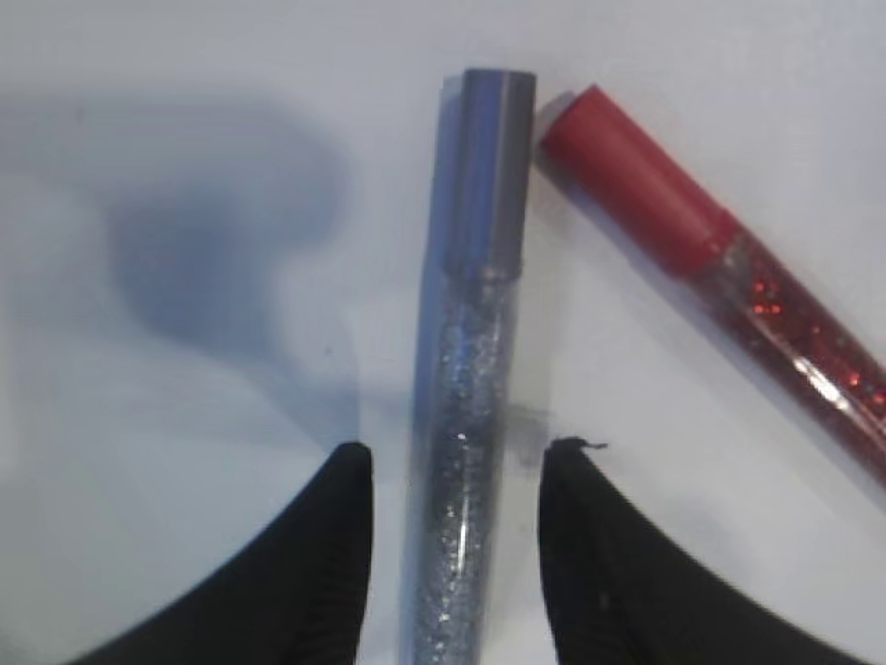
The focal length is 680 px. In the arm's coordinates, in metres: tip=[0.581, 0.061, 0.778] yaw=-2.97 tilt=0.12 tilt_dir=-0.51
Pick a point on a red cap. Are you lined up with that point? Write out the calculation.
Red cap: pixel (672, 218)
Going straight down, the gripper lands at: (457, 479)
Gap right in the image ≈ 0.034 m
Gap up in the image ≈ 0.048 m
Image right, in the arm's axes = (cos(yaw), sin(yaw)) = (cos(-2.97), sin(-2.97)) = (-0.985, -0.171)
Image up, in the arm's axes = (-sin(yaw), cos(yaw)) = (0.171, -0.985)
Move = gap right × image right + gap up × image up = 0.034 × (-0.985, -0.171) + 0.048 × (0.171, -0.985) = (-0.025, -0.053) m
Goal = tip + move = (0.581, 0.061) + (-0.025, -0.053) = (0.556, 0.008) m
Length of the move = √((-0.025)² + (-0.053)²) = 0.059 m
Lined up (within 0.02 m)? 0.059 ≥ 0.02, so no
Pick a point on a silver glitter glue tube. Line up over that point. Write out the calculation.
Silver glitter glue tube: pixel (485, 252)
Going straight down, the gripper lands at: (457, 479)
Gap right in the image ≈ 0.004 m
Gap up in the image ≈ 0.042 m
Image right, in the arm's axes = (cos(yaw), sin(yaw)) = (cos(-2.97), sin(-2.97)) = (-0.985, -0.171)
Image up, in the arm's axes = (-sin(yaw), cos(yaw)) = (0.171, -0.985)
Move = gap right × image right + gap up × image up = 0.004 × (-0.985, -0.171) + 0.042 × (0.171, -0.985) = (0.003, -0.042) m
Goal = tip + move = (0.581, 0.061) + (0.003, -0.042) = (0.584, 0.019) m
Length of the move = √(0.003² + (-0.042)²) = 0.042 m
Lined up to begin with (within 0.02 m)? 0.042 ≥ 0.02, so no
